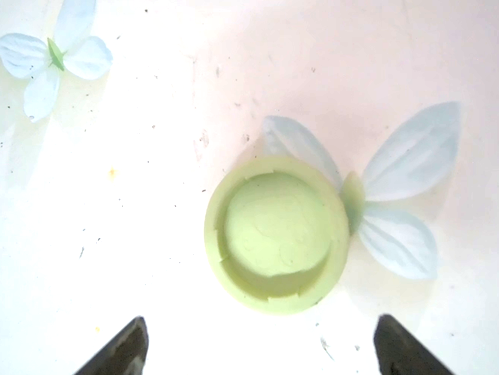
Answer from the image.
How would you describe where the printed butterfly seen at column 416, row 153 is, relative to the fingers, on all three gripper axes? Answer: Looks like 3.2 inches to the right, 1.6 inches up and 2.6 inches forward.
